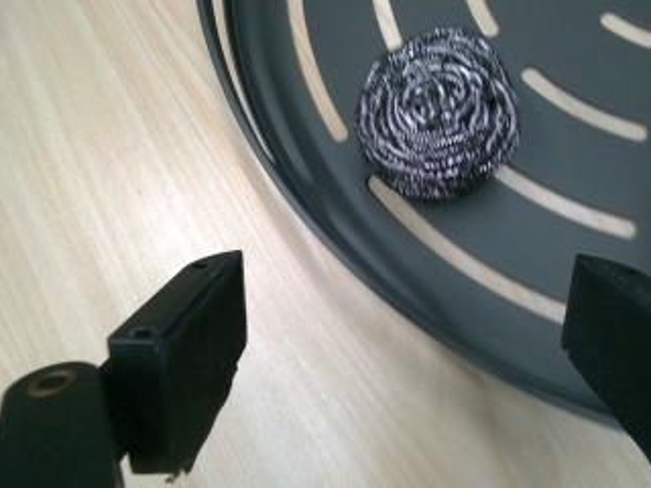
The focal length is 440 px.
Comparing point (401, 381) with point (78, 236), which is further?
point (78, 236)

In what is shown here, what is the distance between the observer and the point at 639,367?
0.069m

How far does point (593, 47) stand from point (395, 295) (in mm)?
134

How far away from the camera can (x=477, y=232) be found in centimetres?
17.8

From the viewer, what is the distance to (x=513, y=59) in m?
0.184

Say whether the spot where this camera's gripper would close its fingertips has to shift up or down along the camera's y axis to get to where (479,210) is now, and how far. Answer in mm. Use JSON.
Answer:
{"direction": "up", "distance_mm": 20}

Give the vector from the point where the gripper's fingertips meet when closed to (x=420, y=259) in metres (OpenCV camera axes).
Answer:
(0.021, 0.000, 0.070)

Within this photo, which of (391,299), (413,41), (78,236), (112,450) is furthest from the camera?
(78,236)

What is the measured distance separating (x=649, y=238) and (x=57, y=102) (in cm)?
28.0

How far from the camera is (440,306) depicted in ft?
0.579

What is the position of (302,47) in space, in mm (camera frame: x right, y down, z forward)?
(-10, -92, 207)

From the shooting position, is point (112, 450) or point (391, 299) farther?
point (391, 299)

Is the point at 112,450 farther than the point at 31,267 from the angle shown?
No

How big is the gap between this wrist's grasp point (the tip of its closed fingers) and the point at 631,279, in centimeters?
5.2

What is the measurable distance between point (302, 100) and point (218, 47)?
48 millimetres

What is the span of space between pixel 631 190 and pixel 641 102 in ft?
0.122

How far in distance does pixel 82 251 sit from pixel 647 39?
0.881 ft

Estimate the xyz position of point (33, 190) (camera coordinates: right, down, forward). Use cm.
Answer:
(-14.4, -2.7, 23.0)

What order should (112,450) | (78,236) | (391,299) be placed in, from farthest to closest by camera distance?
(78,236)
(391,299)
(112,450)

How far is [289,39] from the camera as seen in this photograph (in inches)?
8.23

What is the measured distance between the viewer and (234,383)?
0.193 metres

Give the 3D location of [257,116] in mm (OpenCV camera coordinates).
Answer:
(-30, -58, 203)

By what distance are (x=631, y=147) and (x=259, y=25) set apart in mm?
173

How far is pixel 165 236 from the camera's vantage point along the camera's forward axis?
8.28 inches

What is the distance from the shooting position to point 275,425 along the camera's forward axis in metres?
0.186

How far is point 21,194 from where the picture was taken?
0.231 m

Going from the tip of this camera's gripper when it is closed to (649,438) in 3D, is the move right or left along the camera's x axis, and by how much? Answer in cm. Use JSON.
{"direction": "right", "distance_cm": 3.5}
